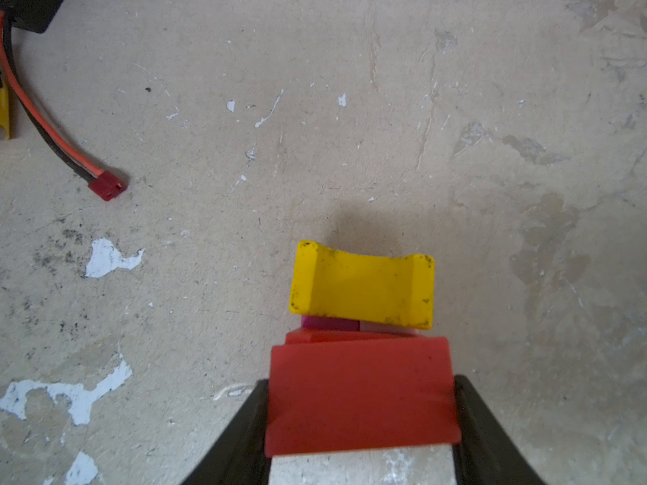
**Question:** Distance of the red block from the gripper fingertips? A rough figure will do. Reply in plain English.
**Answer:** Close to 2 centimetres.

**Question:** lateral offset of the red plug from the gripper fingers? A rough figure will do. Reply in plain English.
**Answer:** That's 14 centimetres left.

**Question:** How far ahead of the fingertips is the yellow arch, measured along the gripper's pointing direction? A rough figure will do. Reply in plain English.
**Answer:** 4 centimetres forward.

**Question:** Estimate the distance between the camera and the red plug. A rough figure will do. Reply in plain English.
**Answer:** Roughly 15 centimetres from the viewpoint.

